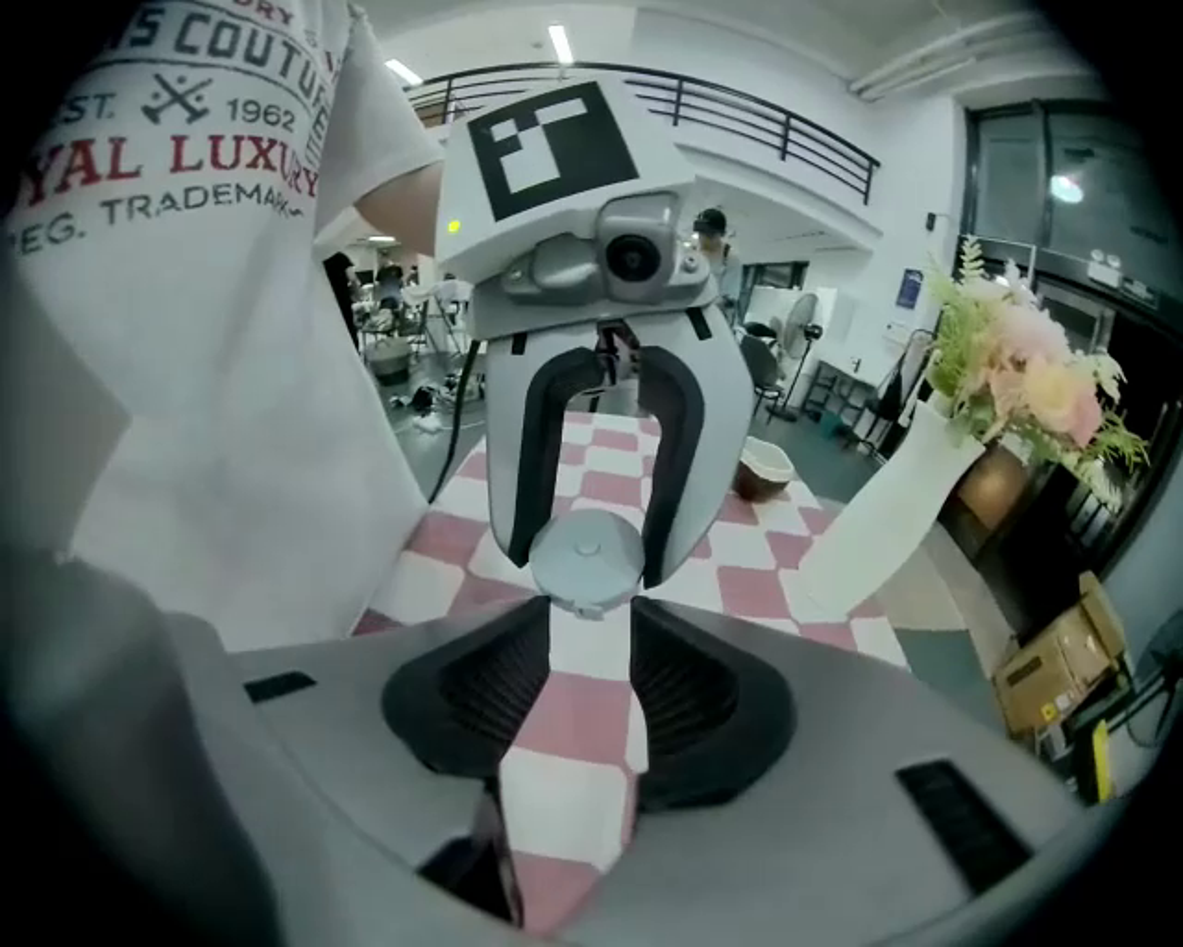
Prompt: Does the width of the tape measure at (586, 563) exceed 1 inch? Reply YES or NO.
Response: YES

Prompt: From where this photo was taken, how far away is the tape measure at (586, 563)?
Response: The tape measure at (586, 563) lies at roughly 12 centimetres from the camera.

